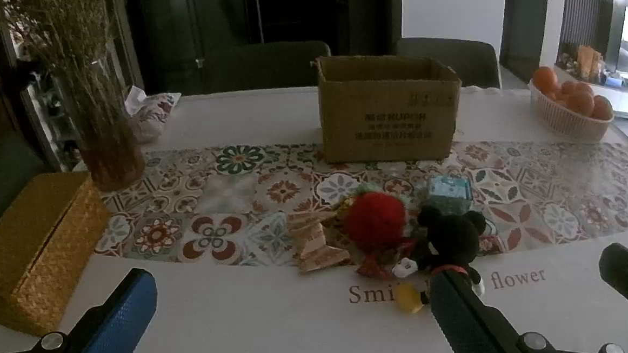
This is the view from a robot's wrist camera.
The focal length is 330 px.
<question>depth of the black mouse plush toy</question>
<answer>33.5 centimeters</answer>
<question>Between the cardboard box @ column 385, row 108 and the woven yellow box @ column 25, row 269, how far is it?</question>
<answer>56.8 centimeters</answer>
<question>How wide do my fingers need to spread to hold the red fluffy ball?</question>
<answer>7.4 centimeters</answer>
